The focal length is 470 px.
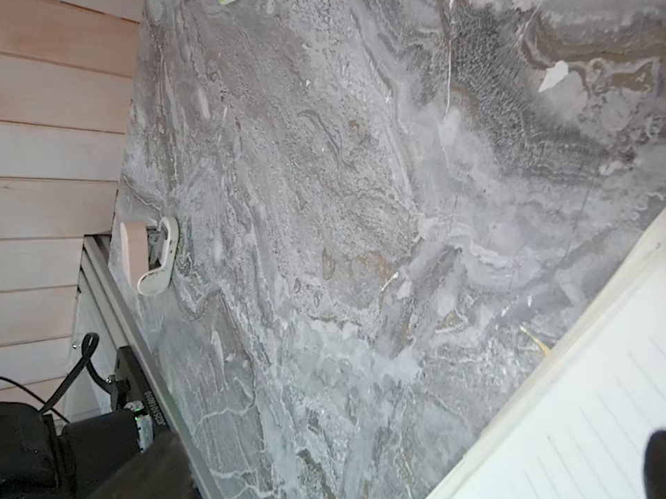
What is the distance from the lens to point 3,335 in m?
0.72

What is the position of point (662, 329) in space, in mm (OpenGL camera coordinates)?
(101, -23, -132)

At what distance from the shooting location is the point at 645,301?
0.444 ft

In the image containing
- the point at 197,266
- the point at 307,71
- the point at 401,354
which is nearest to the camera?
the point at 401,354

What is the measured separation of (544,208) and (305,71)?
177 mm

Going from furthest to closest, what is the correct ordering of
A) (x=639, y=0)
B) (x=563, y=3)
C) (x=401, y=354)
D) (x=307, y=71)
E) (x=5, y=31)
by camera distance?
(x=5, y=31), (x=307, y=71), (x=401, y=354), (x=563, y=3), (x=639, y=0)

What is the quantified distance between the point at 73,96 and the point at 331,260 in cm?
49.4

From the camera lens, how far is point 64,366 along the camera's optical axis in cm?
78.8

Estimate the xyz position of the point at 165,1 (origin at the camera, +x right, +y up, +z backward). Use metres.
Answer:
(-0.157, 0.226, -0.468)

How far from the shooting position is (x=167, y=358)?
1.571 feet

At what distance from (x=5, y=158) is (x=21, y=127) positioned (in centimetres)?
3.8

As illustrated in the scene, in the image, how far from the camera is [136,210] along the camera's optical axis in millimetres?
542

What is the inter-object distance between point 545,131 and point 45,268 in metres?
0.70

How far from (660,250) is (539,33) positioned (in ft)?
0.28

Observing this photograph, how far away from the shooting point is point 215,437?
0.40m

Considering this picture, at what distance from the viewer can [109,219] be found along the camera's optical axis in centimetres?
70.8

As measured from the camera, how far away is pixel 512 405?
0.598 ft

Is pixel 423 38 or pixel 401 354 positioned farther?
pixel 401 354

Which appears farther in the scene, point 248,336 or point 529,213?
point 248,336

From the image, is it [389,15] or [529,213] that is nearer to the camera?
[529,213]

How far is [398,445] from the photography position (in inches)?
9.31

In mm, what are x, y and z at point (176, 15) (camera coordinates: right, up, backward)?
(-140, 202, -446)

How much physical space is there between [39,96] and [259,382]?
0.46 metres
